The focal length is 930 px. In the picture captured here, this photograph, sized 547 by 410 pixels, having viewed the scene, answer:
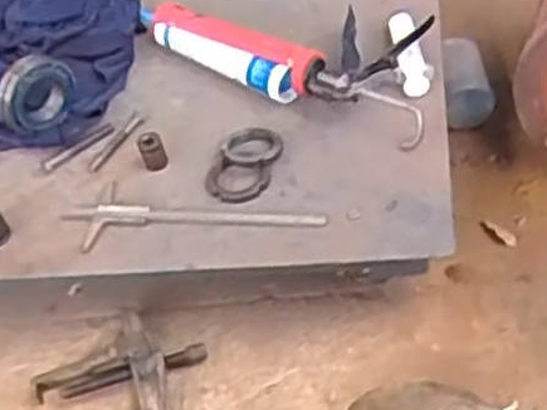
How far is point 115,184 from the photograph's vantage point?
1055 millimetres

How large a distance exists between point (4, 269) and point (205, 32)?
1.219 ft

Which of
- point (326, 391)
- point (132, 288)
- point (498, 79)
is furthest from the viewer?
point (498, 79)

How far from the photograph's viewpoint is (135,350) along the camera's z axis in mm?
1010

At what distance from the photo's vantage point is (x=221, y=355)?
101.5 centimetres

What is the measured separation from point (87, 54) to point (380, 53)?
0.366 m

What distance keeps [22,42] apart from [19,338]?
0.368m

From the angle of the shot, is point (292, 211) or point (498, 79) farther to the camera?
point (498, 79)

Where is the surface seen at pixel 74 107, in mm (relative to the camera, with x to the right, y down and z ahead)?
(-238, -117, 1130)

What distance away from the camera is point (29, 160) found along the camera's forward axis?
109.9 cm

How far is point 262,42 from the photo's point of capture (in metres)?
1.108

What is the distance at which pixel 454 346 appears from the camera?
98.3cm

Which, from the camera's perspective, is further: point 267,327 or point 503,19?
point 503,19

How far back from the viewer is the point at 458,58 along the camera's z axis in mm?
1193

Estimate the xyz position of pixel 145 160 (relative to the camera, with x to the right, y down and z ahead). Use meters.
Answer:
(-0.145, -0.051, 1.062)

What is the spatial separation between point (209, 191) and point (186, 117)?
0.126 metres

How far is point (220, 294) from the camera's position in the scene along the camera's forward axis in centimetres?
106.9

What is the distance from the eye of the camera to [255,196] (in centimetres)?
101.7

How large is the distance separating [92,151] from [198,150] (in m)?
0.132

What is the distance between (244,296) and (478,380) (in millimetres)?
282

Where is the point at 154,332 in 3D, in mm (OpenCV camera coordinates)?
(-131, 140, 1034)

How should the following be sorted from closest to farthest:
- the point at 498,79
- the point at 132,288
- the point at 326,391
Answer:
the point at 326,391 < the point at 132,288 < the point at 498,79

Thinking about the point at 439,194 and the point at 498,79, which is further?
the point at 498,79
